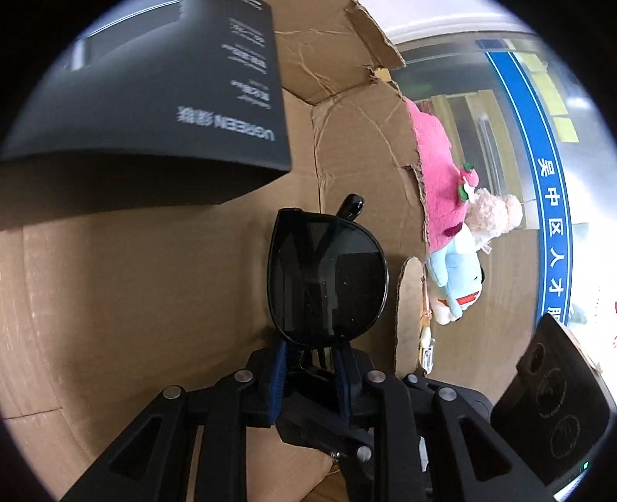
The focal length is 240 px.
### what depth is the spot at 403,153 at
about 12.5 cm

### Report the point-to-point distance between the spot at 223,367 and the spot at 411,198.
about 13.4 cm

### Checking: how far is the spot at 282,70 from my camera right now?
about 11.1 cm

